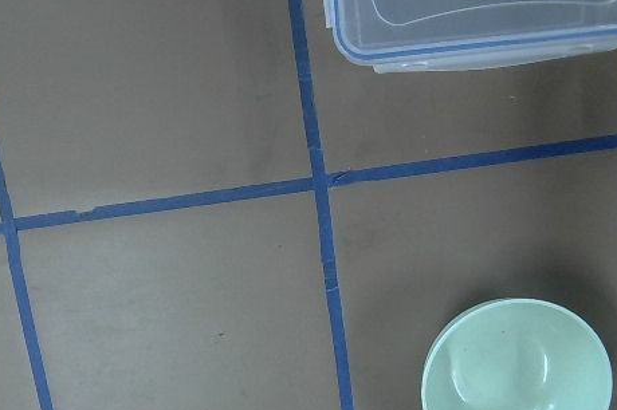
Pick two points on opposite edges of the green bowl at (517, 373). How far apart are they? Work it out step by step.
True size: about 13.1 cm
Opposite edges: (423, 388), (610, 388)
Apparent size = 610 - 423 = 187 px
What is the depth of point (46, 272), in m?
0.49
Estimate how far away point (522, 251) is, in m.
0.48
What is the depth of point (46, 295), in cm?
49.8
